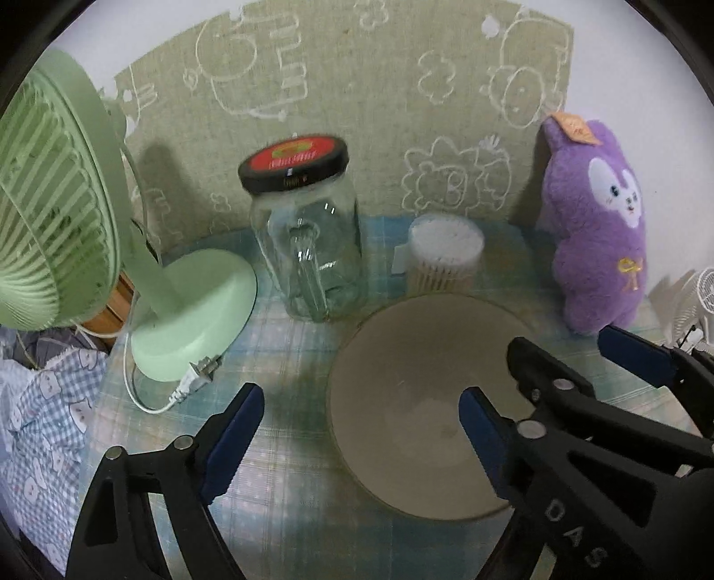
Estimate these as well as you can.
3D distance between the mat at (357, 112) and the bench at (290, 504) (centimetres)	32.7
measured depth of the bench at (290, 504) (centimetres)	14.9
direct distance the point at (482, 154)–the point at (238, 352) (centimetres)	30.8
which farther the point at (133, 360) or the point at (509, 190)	point at (509, 190)
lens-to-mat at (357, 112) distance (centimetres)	20.8
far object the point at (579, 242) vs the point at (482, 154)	point at (482, 154)
